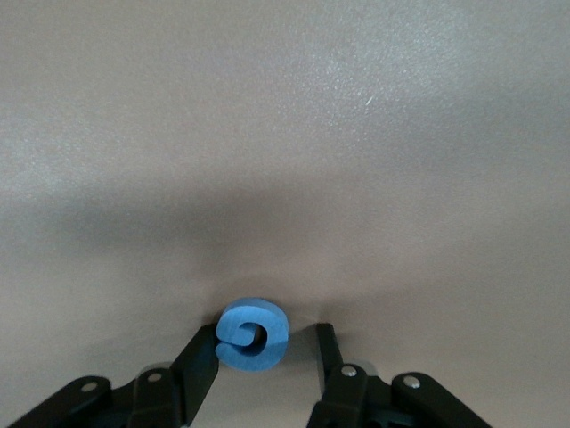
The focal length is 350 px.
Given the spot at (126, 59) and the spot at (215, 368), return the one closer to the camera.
the spot at (126, 59)
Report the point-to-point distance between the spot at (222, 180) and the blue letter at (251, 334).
6.6 centimeters
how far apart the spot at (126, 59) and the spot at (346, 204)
10.3 centimeters
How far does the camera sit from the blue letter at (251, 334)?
14.6 centimeters
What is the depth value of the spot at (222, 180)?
14.1 centimeters
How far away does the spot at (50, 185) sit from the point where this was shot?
14.0 centimeters
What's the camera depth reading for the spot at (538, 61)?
13.4 centimeters
